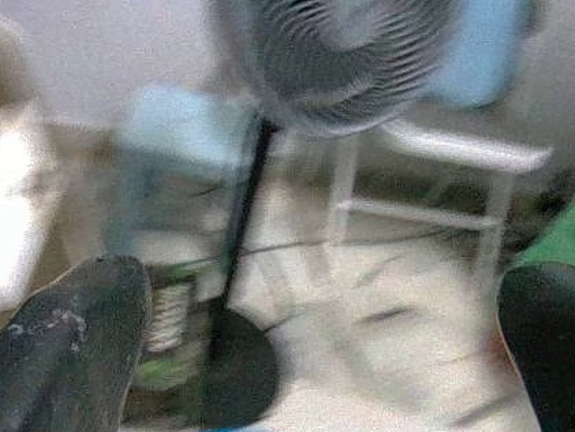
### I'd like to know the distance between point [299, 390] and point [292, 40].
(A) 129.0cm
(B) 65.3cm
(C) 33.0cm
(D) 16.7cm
B

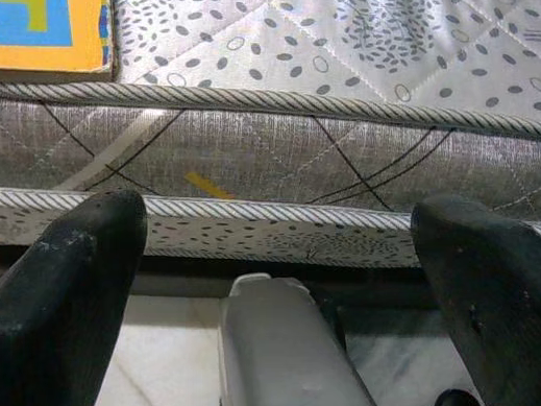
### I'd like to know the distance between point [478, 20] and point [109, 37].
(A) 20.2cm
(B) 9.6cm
A

